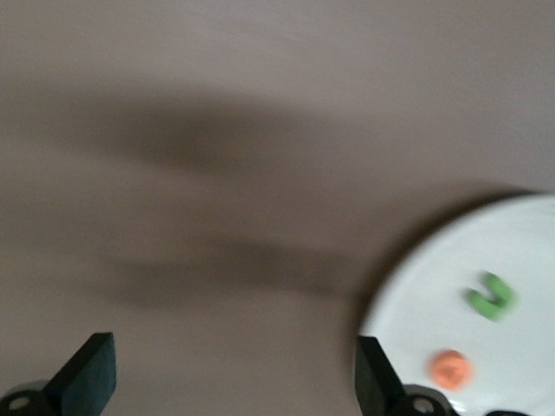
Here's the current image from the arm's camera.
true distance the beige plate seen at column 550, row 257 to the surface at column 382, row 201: 11.4 centimetres
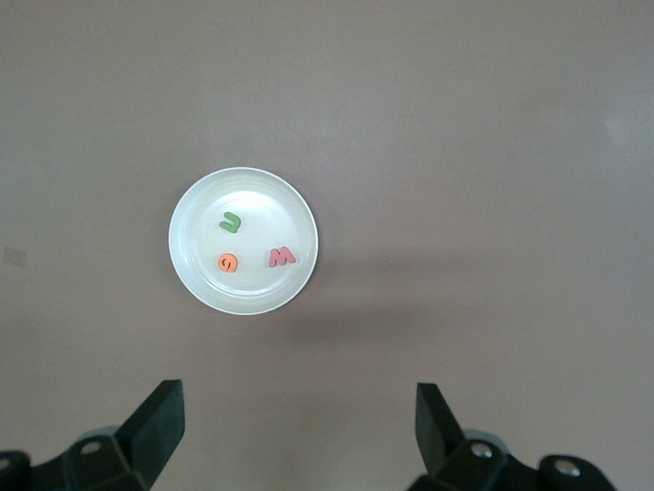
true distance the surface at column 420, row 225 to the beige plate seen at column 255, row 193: 23.1 centimetres
